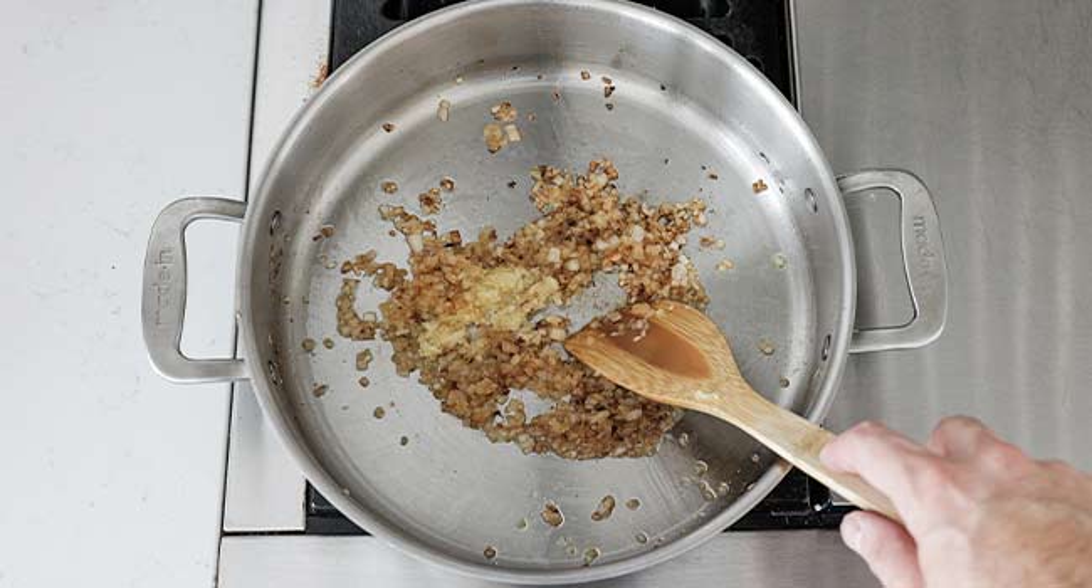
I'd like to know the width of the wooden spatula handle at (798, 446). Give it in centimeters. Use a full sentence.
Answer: Width-wise, the wooden spatula handle at (798, 446) comes in at 2.3 centimeters.
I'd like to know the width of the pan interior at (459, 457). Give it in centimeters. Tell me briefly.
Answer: Width-wise, the pan interior at (459, 457) comes in at 29.9 centimeters.
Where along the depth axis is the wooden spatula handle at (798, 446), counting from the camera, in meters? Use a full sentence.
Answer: The camera sees the wooden spatula handle at (798, 446) at a depth of 0.709 meters.
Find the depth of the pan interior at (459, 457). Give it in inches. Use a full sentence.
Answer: The pan interior at (459, 457) appears at a camera distance of 31.4 inches.
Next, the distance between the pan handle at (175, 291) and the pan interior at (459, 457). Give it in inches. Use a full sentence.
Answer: The distance of the pan handle at (175, 291) from the pan interior at (459, 457) is about 7.0 inches.
